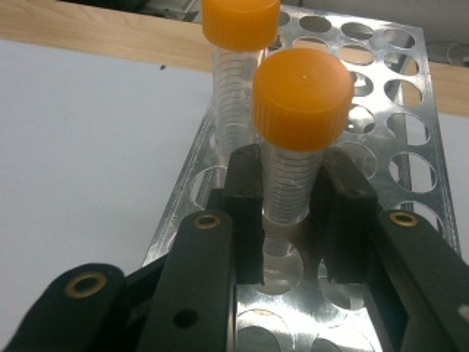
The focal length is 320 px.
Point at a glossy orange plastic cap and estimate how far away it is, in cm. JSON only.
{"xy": [304, 87], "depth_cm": 5.6}
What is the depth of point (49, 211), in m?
0.181
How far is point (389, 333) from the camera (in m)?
0.069
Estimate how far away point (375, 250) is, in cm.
7.4
